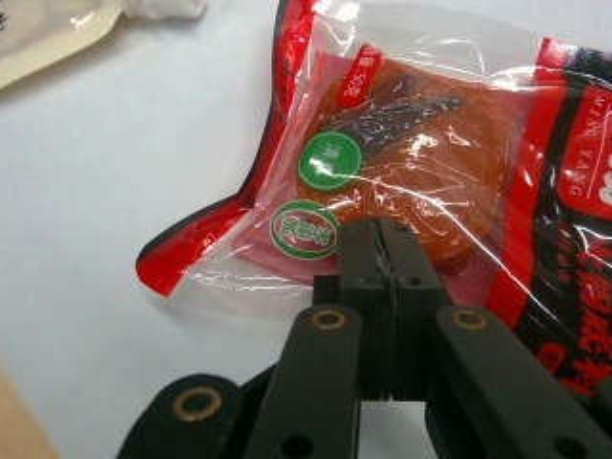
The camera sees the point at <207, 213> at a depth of 4.6 inches.
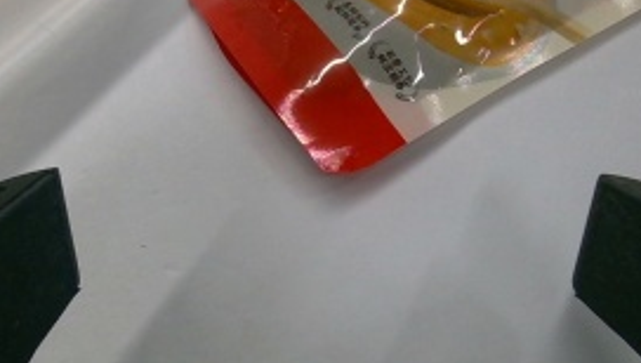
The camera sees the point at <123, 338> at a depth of 4.5 inches.
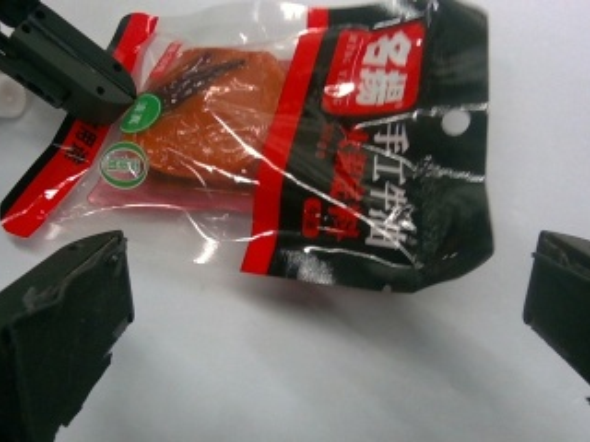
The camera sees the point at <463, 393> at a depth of 4.8 inches.
